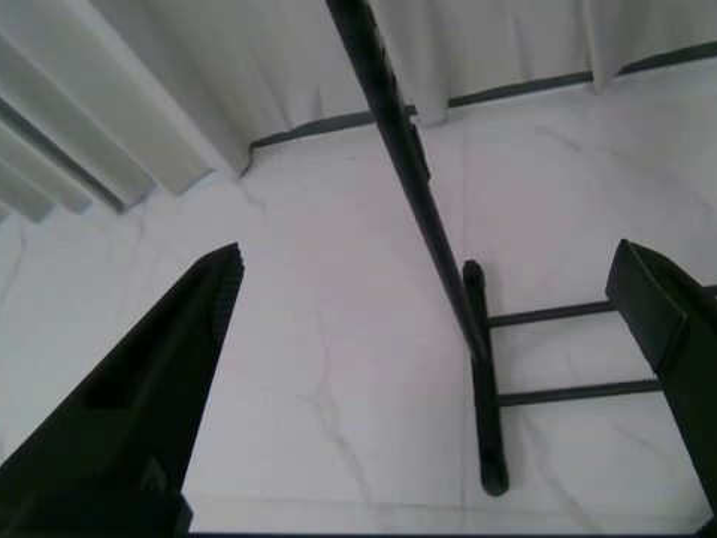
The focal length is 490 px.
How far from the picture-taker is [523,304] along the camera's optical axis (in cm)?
85.6

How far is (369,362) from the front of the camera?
90.5 cm

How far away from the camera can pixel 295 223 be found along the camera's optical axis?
1182 mm

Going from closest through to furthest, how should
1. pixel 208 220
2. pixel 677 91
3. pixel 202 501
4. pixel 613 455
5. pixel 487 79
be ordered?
1. pixel 613 455
2. pixel 202 501
3. pixel 677 91
4. pixel 487 79
5. pixel 208 220

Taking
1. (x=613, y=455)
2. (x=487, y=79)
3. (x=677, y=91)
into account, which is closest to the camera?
(x=613, y=455)

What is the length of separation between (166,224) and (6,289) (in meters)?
0.514

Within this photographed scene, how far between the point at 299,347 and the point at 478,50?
780 millimetres

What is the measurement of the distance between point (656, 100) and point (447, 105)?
0.458 metres

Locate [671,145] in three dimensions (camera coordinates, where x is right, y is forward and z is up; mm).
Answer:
(623, 924, 246)

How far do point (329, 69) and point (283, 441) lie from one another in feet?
2.832

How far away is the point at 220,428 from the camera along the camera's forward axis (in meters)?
0.935

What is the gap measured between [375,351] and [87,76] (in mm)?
896

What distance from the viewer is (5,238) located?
157.5cm

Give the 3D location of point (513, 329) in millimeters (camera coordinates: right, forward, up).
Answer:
(272, 836, -107)

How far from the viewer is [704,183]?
2.805 ft

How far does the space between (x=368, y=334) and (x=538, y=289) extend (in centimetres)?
32.9

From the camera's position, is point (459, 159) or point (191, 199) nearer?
point (459, 159)

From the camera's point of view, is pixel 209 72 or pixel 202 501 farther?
pixel 209 72

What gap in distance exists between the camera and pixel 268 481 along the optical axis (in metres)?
0.843

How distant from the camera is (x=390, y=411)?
0.836 meters

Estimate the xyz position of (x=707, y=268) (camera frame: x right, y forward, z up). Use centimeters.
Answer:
(58.2, 76.9, 0.1)

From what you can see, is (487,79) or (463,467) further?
(487,79)

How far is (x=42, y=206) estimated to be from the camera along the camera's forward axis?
1536mm
